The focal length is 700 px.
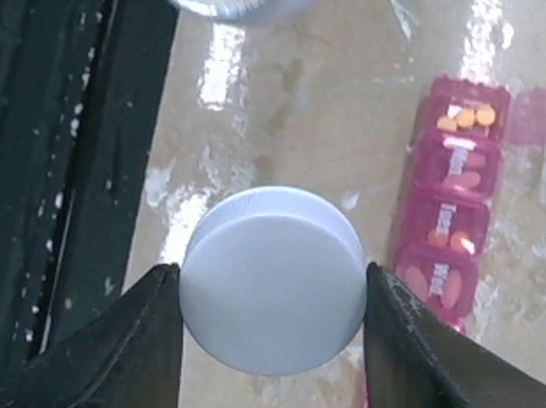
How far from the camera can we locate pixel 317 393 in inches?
13.58

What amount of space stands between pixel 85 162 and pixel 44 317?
8.4 cm

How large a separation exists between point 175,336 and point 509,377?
6.4 centimetres

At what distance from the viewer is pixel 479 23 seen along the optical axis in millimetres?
359

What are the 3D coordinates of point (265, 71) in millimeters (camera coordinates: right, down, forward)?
(-4, -70, 366)

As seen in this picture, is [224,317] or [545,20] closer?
[224,317]

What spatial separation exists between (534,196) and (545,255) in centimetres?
3.0

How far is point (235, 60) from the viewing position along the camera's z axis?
14.49 inches

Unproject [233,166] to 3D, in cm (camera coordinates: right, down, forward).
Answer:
(-2.1, -2.0, 36.2)

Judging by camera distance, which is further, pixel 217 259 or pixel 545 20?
pixel 545 20

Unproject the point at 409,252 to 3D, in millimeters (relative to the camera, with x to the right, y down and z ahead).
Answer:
(65, 23, 329)

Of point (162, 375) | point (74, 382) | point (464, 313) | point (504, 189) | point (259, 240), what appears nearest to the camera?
point (74, 382)

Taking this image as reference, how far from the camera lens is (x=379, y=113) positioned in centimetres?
35.8

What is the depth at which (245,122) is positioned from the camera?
364 mm

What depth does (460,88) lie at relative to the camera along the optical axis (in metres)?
0.336

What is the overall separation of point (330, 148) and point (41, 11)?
0.567 feet

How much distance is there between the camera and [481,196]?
1.078 feet

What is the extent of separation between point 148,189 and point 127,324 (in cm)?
26.1

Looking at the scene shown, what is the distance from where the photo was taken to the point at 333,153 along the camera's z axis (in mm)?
358

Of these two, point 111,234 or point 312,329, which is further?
point 111,234

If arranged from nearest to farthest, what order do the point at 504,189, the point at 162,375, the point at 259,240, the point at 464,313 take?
the point at 162,375 < the point at 259,240 < the point at 464,313 < the point at 504,189

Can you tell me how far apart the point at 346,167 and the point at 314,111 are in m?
0.034

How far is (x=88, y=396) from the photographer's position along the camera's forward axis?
3.12 inches
